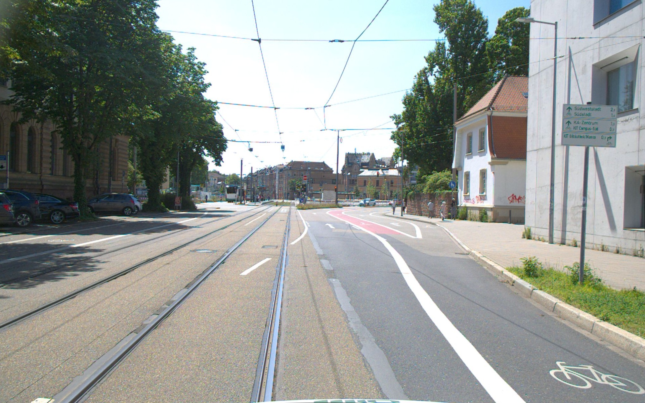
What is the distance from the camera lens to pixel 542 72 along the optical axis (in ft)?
77.9

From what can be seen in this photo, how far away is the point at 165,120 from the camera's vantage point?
1675 inches

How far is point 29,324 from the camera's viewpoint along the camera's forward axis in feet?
19.8

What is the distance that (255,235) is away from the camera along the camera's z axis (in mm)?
20457

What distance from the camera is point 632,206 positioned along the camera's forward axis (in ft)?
57.4

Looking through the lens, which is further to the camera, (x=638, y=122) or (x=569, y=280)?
(x=638, y=122)

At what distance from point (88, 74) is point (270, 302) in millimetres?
23527

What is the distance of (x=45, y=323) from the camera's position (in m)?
6.10

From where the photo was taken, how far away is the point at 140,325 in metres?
6.25

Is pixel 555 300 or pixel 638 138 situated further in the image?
pixel 638 138

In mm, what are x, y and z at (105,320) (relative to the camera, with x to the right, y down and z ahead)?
(-2608, 1366, 6359)

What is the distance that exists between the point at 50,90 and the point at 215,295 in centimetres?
2393

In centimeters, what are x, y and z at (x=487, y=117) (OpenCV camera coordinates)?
(1179, -573, 4011)

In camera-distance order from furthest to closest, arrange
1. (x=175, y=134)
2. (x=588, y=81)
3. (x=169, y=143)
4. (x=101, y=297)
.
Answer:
(x=169, y=143), (x=175, y=134), (x=588, y=81), (x=101, y=297)

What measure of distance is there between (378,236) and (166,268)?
45.6 ft

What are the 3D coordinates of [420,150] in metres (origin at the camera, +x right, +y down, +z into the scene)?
(10.29, -5.01, 60.29)

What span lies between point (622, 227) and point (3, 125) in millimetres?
32889

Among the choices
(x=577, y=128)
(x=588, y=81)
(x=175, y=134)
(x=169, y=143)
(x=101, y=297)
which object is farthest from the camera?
(x=169, y=143)

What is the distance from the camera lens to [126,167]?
55164mm

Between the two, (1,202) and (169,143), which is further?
(169,143)

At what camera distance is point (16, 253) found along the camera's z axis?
12.9m

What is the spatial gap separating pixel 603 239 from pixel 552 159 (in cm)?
424

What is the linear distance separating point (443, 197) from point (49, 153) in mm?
32030
